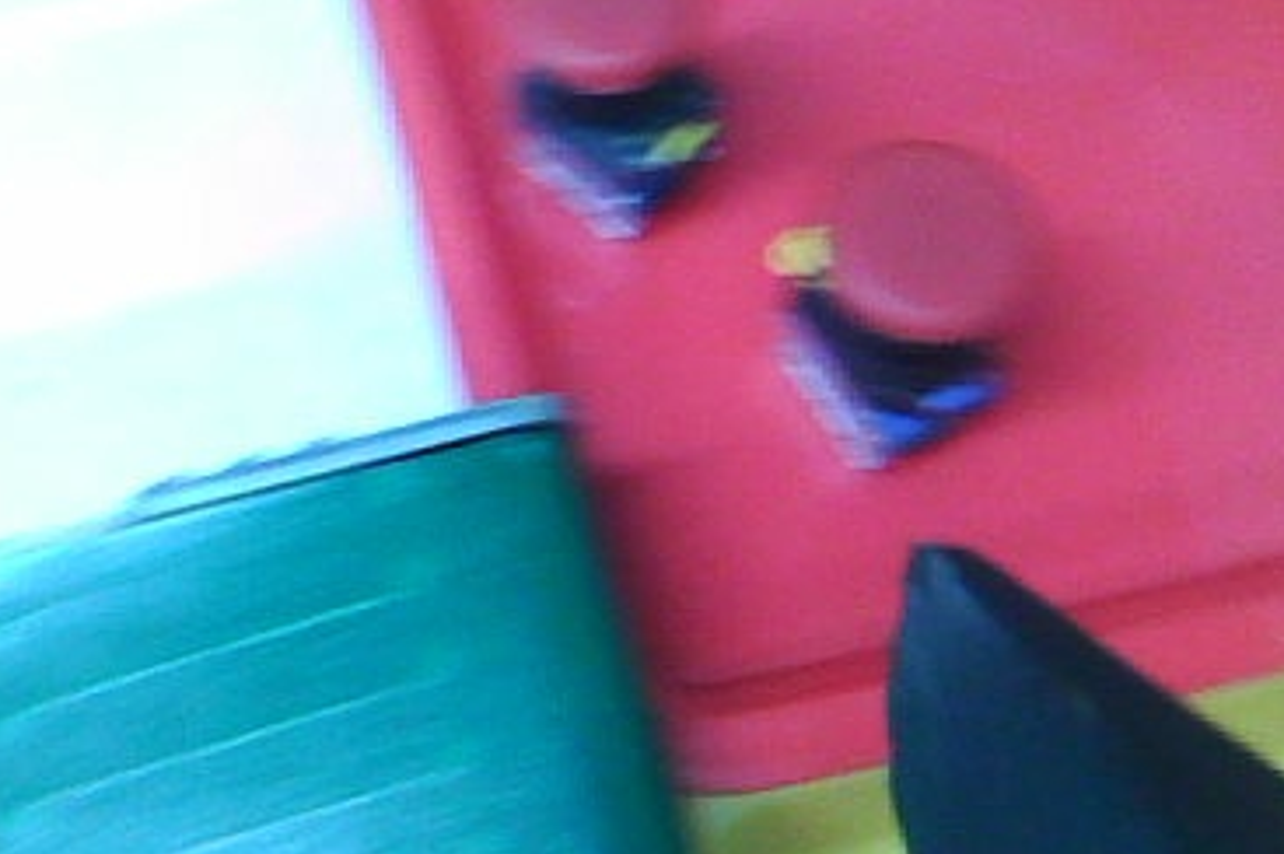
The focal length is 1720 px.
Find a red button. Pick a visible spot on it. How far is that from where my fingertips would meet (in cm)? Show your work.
Where the fingertips would meet: pixel (440, 705), depth: about 11.7 cm
Red button: pixel (939, 239), depth: about 30.0 cm
Forward = object depth - fingertip depth = 30.0 - 11.7 = 18.3 cm
Right of the fingertips: about 9.1 cm
Down from the fingertips: about -3.1 cm
Straight-line distance = sqrt(forward^2 + right^2 + down^2) = sqrt(18.3^2 + 9.1^2 + (-3.1)^2) = 20.7 cm
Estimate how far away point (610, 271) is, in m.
0.385
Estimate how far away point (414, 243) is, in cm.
39.6
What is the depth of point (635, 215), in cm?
37.4
